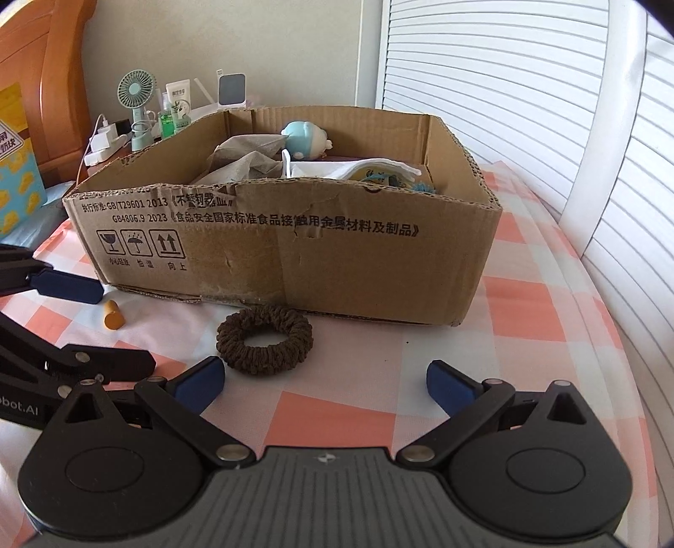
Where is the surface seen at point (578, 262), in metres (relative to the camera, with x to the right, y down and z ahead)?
(0.237, -0.025, 0.225)

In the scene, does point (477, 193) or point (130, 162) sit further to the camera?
point (130, 162)

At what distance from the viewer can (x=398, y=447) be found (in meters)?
0.123

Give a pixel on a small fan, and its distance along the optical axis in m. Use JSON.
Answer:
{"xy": [134, 90], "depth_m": 0.536}

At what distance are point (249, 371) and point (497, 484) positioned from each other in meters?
0.125

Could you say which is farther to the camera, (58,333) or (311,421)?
(58,333)

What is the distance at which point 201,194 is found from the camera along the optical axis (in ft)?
0.434

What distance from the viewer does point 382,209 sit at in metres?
0.123

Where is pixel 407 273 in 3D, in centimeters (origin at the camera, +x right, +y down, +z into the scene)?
(3.8, -0.7, 14.2)

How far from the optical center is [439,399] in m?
0.122

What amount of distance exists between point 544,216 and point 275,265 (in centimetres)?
30.4

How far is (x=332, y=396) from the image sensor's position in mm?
143

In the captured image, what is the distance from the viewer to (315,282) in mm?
156

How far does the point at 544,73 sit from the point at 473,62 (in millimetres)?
175

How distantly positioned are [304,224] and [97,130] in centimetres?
81.6

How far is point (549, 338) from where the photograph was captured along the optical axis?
0.528 ft

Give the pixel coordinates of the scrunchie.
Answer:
(264, 339)

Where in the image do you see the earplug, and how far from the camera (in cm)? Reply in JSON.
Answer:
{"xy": [113, 315], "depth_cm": 16.4}

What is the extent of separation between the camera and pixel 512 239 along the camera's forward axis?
0.797ft

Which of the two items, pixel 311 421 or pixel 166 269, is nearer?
pixel 311 421
